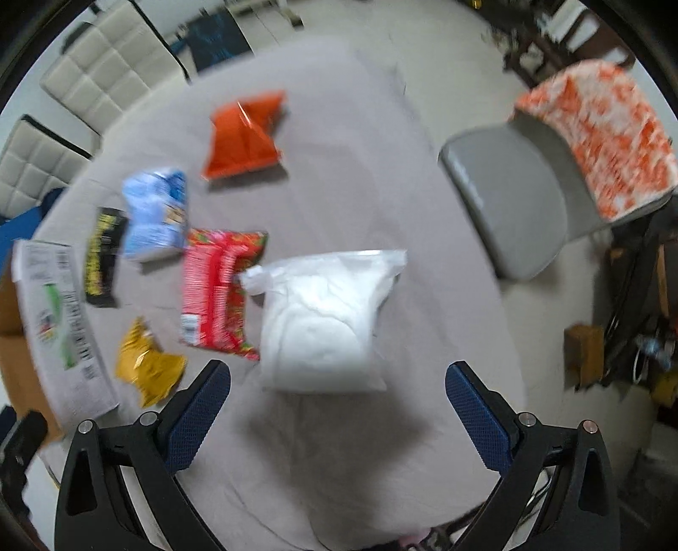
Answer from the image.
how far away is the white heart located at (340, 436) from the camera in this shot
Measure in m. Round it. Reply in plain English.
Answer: This photo doesn't show any white heart.
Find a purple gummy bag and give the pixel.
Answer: I don't see any purple gummy bag in this image.
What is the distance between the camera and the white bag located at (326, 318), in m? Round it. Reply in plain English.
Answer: Somewhere near 0.19 meters.
